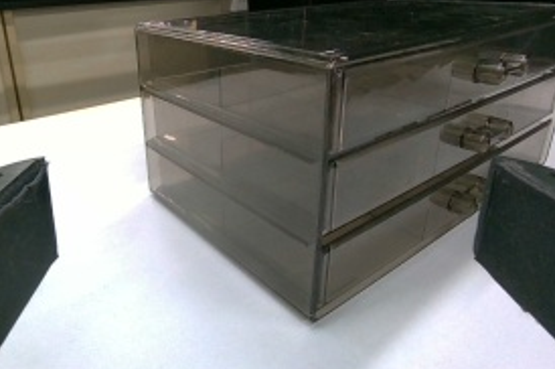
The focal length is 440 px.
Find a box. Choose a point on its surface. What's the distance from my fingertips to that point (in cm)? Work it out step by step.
Where the fingertips would meet: at (256, 173), depth: about 11.4 cm
Box: at (357, 104), depth: about 15.2 cm
Forward = object depth - fingertip depth = 15.2 - 11.4 = 3.8 cm
Right of the fingertips: about 3.8 cm
Down from the fingertips: about -2.1 cm
Total distance = sqrt(forward^2 + right^2 + down^2) = sqrt(3.8^2 + 3.8^2 + (-2.1)^2) = 5.8 cm
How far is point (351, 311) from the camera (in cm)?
18.3
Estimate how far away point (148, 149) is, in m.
0.26
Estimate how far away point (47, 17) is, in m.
1.13
